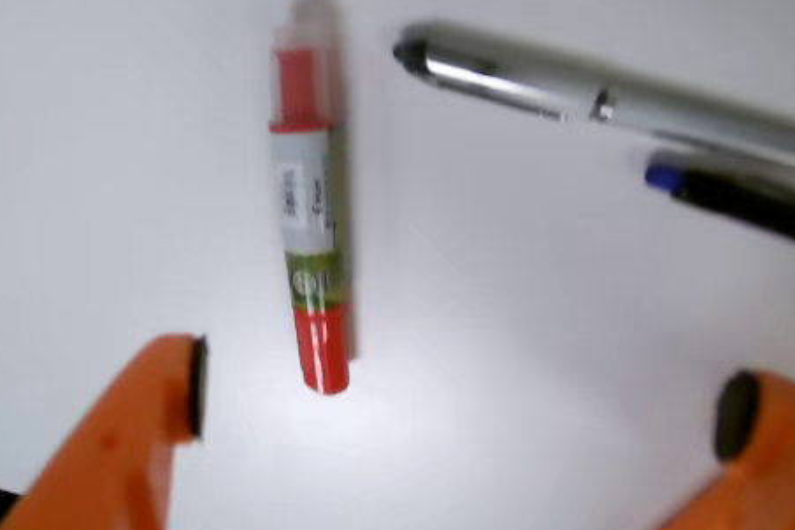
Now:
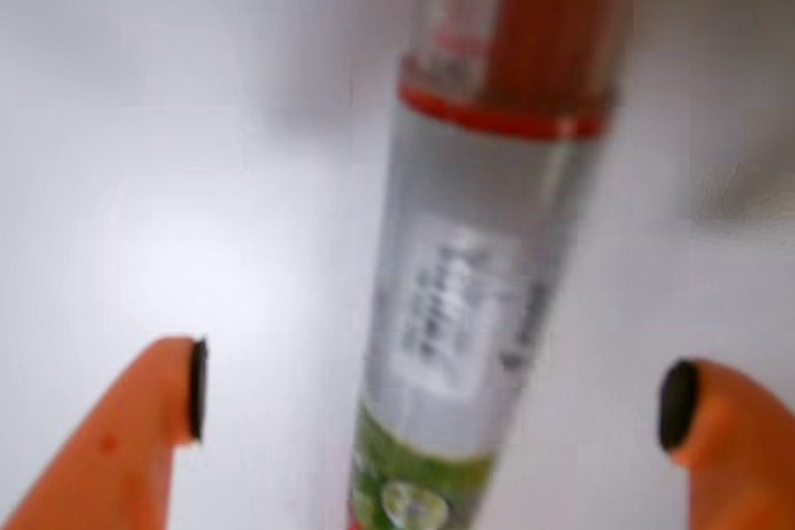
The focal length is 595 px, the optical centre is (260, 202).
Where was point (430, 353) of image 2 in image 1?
[291, 212]
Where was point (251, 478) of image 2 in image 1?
[264, 320]
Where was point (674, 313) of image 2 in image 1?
[398, 198]
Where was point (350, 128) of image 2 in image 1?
[270, 148]
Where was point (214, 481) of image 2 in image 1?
[249, 327]
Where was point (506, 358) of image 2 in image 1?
[314, 209]
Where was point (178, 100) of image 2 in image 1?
[211, 148]
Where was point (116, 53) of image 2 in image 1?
[188, 135]
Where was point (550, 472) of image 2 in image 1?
[382, 286]
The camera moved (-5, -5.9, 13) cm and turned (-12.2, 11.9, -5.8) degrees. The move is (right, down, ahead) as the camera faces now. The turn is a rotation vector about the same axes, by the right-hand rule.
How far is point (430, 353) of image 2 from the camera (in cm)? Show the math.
In image 1: (291, 212)
Lens distortion: small
Corrected for the turn = (291, 212) rotated by (12.2, -11.9, 5.8) degrees = (171, 80)
Disparity in y = 80 - 353 = -273 px
Pixels from centre = 80 - 202 = -122 px
Depth = (focal length * move down - pixels from centre * move ahead) / disparity = (595 * (-5.9) - (-122) * 13) / (-273) = (-3510.5 - (-1586)) / (-273) = -1924.5 / (-273) = 7.0 cm
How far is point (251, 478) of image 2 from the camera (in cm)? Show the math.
In image 1: (264, 320)
Lens distortion: small
Corrected for the turn = (264, 320) rotated by (12.2, -11.9, 5.8) degrees = (134, 186)
Disparity in y = 186 - 478 = -292 px
Pixels from centre = 186 - 202 = -16 px
Depth = (focal length * move down - pixels from centre * move ahead) / disparity = (595 * (-5.9) - (-16) * 13) / (-292) = (-3510.5 - (-208)) / (-292) = -3302.5 / (-292) = 11.3 cm
